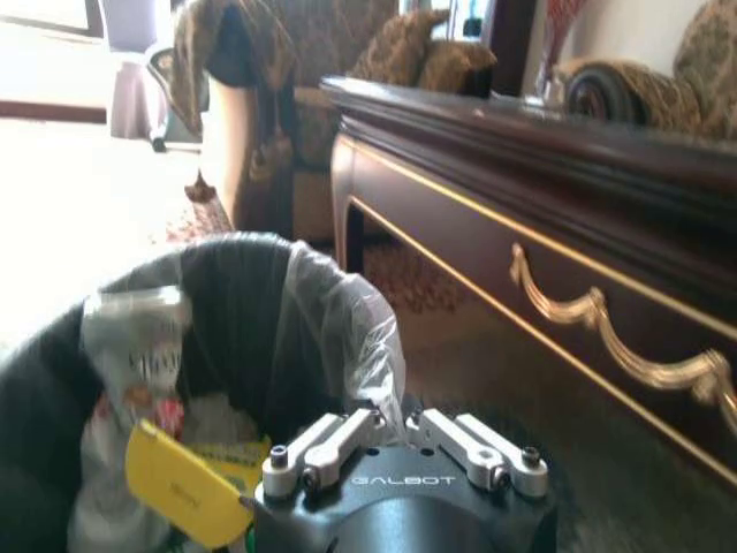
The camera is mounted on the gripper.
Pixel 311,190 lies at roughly 1.40 m from the camera.
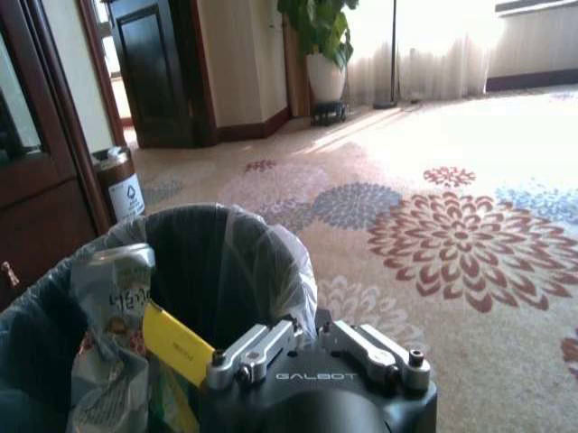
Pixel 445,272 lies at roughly 0.79 m from the camera.
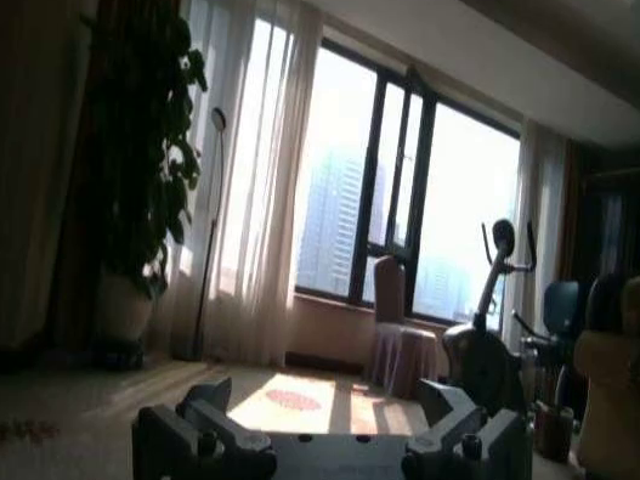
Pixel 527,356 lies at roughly 3.52 m from the camera.
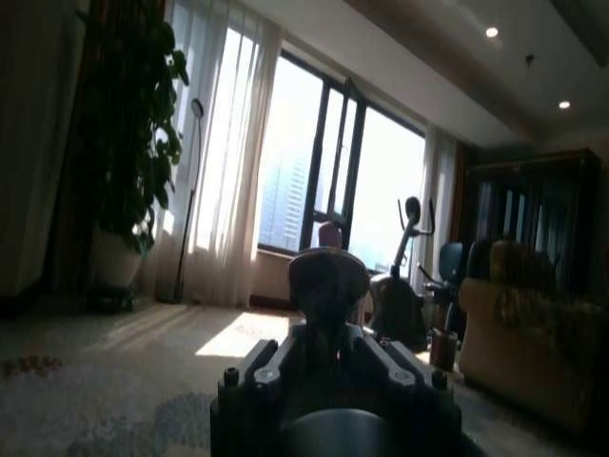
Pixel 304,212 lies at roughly 3.93 m from the camera.
